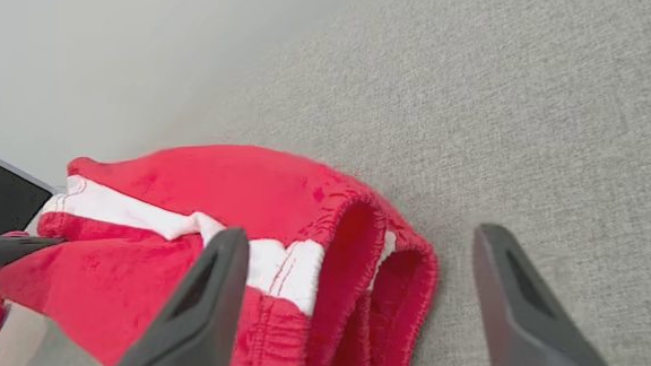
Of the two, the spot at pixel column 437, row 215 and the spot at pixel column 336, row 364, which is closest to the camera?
the spot at pixel column 336, row 364
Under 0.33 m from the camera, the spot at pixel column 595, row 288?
yep
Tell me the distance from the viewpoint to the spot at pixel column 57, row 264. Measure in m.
0.373 m
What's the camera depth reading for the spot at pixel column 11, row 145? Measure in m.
1.068 m
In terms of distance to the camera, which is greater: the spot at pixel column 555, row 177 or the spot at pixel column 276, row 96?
the spot at pixel column 276, row 96
